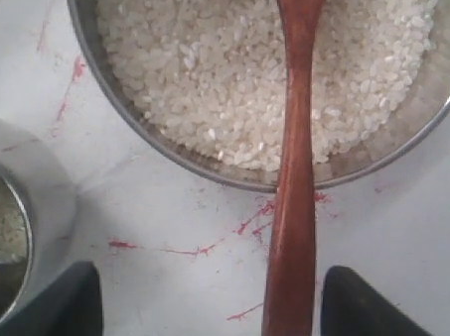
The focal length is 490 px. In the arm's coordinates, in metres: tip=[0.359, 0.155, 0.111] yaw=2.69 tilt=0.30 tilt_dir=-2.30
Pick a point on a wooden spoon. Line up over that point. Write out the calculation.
Wooden spoon: at (293, 223)
Going straight down, the gripper lands at: (193, 248)
Offset right in the image ~ 0.020 m
Offset up in the image ~ 0.024 m
Image right, in the arm's axes = (cos(yaw), sin(yaw)) = (cos(2.69), sin(2.69)) = (-0.900, 0.436)
Image up, in the arm's axes = (-sin(yaw), cos(yaw)) = (-0.436, -0.900)
Move = offset right * image right + offset up * image up = 0.020 * (-0.900, 0.436) + 0.024 * (-0.436, -0.900) = (-0.028, -0.013) m
New position = tip + move = (0.359, 0.155) + (-0.028, -0.013) = (0.331, 0.142) m
Length of the move = sqrt((-0.028)**2 + (-0.013)**2) = 0.031 m
Lined up to begin with (within 0.02 m)? 0.031 >= 0.02, so no
